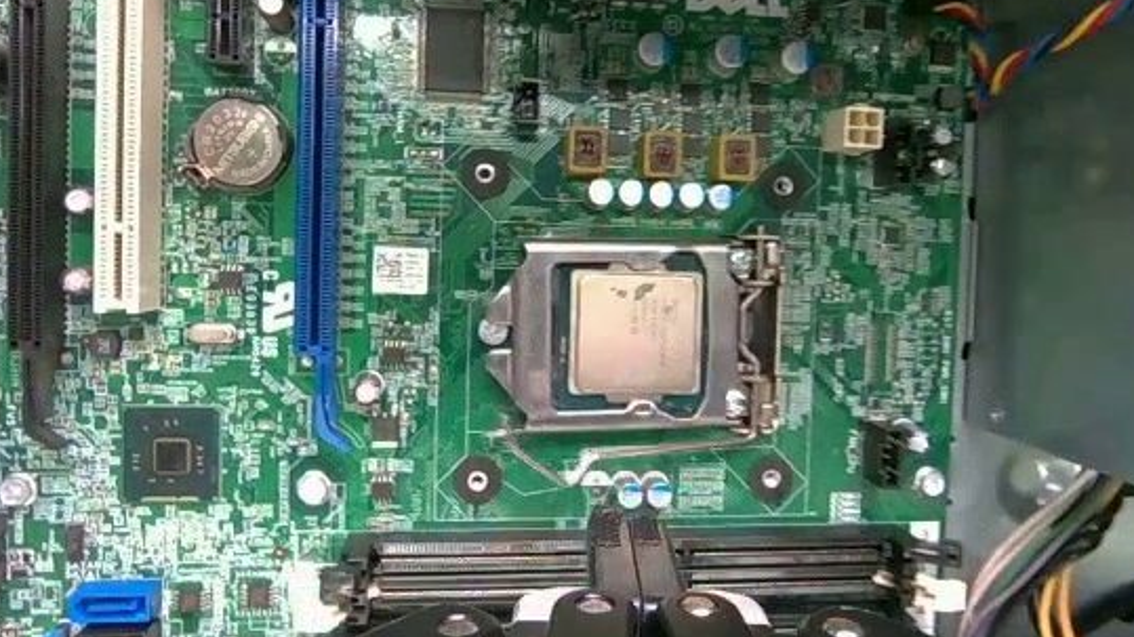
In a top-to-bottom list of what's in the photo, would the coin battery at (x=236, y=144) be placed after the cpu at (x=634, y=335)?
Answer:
No.
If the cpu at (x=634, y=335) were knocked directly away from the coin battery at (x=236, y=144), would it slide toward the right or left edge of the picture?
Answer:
Right.
